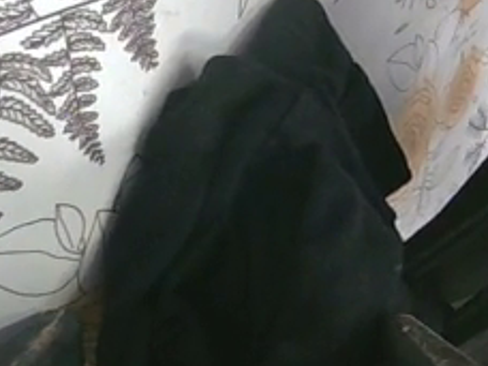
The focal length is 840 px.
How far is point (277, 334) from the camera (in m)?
0.15
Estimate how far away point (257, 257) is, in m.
0.15
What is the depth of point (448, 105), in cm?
28.8
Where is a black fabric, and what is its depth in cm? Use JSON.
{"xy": [249, 268], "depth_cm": 15.1}
